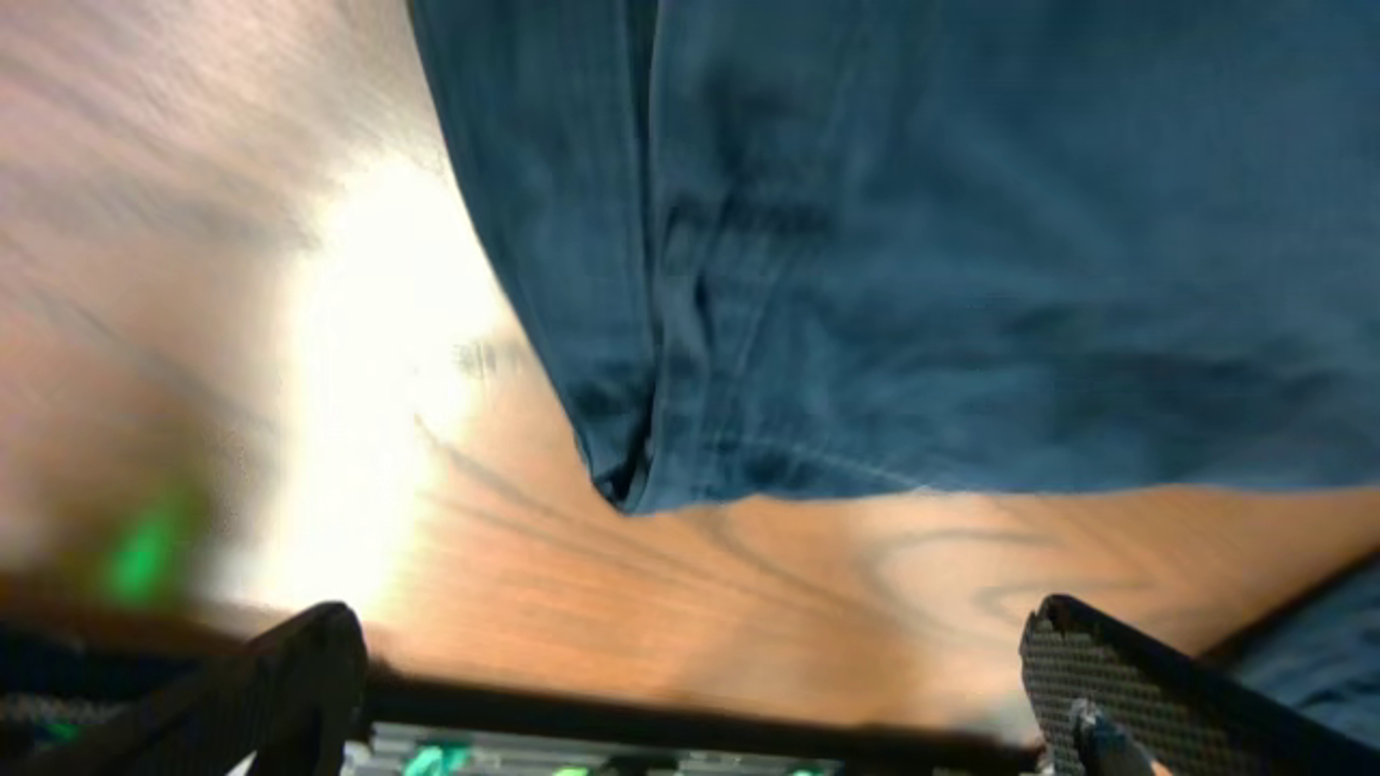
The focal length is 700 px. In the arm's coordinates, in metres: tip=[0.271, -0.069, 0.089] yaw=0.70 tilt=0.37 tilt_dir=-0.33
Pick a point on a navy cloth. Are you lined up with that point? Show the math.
Navy cloth: at (921, 244)
Going straight down, the gripper lands at: (609, 240)
Error right in the image ≈ 0.080 m
Error up in the image ≈ -0.010 m
Image right, in the arm's axes = (cos(yaw), sin(yaw)) = (cos(0.70), sin(0.70)) = (0.765, 0.644)
Image up, in the arm's axes = (-sin(yaw), cos(yaw)) = (-0.644, 0.765)
Move = error right × image right + error up × image up = 0.080 × (0.765, 0.644) + (-0.010) × (-0.644, 0.765) = (0.068, 0.044) m
Goal = tip + move = (0.271, -0.069) + (0.068, 0.044) = (0.339, -0.025) m
Length of the move = √(0.068² + 0.044²) = 0.081 m
Lined up (within 0.02 m)? 0.081 ≥ 0.02, so no
